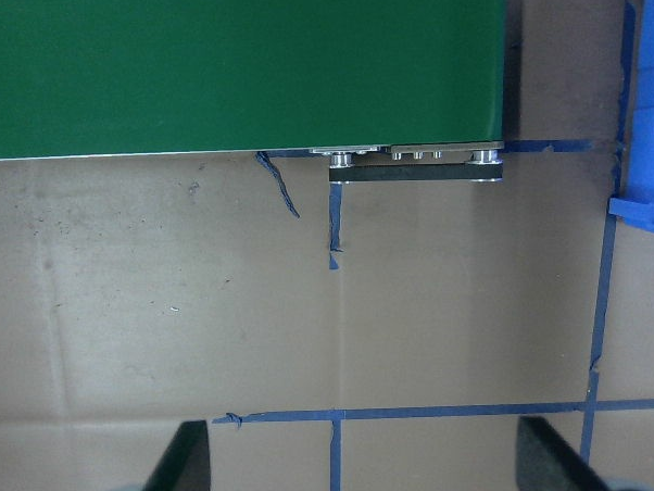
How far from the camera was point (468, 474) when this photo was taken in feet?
1.593

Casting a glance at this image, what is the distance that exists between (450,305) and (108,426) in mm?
332

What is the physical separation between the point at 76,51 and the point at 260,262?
0.681 ft

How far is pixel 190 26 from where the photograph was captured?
335mm

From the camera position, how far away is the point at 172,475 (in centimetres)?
11.5

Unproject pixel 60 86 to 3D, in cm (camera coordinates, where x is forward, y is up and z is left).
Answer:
(33.9, 10.7, 18.0)

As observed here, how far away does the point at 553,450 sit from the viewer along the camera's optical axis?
0.124 meters

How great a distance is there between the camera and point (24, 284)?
433mm

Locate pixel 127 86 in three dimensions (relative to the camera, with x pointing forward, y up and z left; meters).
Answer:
(0.341, 0.108, 0.135)

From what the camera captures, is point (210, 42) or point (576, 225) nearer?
point (210, 42)

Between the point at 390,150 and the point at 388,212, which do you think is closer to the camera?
the point at 390,150

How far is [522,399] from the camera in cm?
47.2

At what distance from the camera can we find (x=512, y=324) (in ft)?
1.501

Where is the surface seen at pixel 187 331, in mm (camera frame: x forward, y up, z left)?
(448, -77, 124)

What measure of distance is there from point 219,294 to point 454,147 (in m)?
0.232

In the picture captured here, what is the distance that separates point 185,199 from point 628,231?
0.385 meters

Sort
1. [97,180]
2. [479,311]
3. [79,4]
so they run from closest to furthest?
[79,4] < [97,180] < [479,311]

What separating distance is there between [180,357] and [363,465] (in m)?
0.200

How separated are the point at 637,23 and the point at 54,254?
518 millimetres

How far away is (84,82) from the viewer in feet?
1.113

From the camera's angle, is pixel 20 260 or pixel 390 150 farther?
pixel 20 260

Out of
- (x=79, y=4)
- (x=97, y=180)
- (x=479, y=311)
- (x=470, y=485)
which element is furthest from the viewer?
(x=470, y=485)

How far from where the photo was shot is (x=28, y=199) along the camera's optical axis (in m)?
0.418
